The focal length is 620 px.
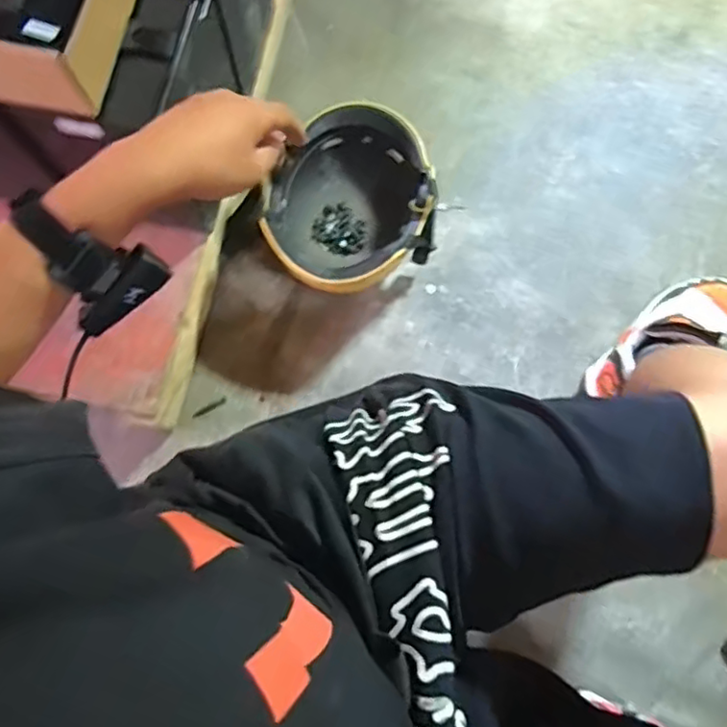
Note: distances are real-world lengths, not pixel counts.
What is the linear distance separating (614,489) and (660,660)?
57.1 centimetres

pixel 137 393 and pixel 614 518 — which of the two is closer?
pixel 614 518

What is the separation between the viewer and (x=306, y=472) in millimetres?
443

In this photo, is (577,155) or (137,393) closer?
(137,393)

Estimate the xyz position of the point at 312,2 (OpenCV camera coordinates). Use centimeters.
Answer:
(-8.3, -58.9, 96.5)

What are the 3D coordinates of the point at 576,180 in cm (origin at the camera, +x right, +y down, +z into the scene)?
(32.5, -28.1, 92.9)

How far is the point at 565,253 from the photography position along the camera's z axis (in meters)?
0.907

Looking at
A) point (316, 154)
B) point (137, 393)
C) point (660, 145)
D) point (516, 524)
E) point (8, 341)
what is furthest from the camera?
point (660, 145)

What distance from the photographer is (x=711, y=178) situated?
934mm

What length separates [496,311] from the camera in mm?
892

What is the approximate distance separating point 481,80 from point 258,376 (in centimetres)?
57.5

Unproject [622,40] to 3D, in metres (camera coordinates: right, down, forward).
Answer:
(0.425, -0.529, 0.975)

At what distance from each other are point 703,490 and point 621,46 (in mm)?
861

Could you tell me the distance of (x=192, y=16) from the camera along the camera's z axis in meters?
0.569

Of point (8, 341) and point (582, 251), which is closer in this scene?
point (8, 341)

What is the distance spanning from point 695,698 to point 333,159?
831 mm

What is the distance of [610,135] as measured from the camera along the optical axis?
94.9 cm

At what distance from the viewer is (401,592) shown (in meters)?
0.411

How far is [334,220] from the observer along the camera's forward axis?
2.878ft

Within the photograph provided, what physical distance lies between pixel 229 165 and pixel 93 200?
93 mm

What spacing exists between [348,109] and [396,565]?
627 mm

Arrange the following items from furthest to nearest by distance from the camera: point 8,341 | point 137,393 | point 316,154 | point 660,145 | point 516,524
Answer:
point 660,145
point 316,154
point 137,393
point 516,524
point 8,341

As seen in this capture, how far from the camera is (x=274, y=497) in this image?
44.7cm
